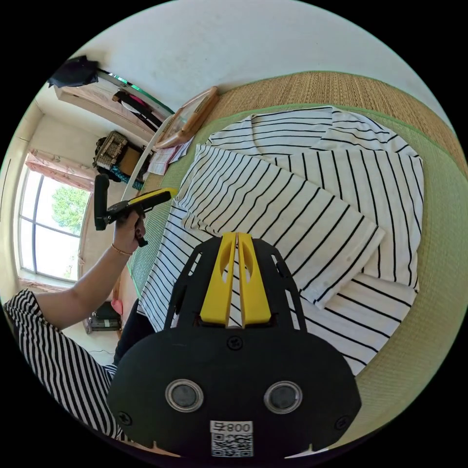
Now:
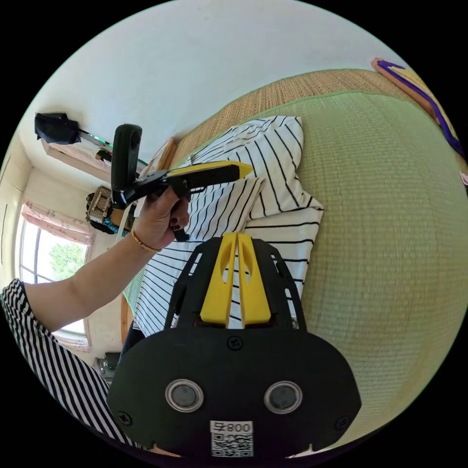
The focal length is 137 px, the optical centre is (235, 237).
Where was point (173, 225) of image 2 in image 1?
moved
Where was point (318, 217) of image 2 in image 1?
[412, 301]
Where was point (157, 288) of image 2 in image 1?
hidden
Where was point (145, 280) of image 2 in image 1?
[158, 264]
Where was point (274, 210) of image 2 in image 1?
[386, 275]
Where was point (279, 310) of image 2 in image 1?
on the gripper
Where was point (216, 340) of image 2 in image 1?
on the gripper
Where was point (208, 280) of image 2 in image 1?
on the gripper
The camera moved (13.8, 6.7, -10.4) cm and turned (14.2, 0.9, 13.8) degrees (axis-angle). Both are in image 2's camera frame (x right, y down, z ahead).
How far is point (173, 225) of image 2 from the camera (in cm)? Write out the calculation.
In image 1: it moved, so can't triangulate
Estimated depth ≈ 20.7 cm
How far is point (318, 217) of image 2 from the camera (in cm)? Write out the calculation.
In image 1: (412, 301)
Lens distortion: too large to triangulate
Estimated depth ≈ 15.8 cm
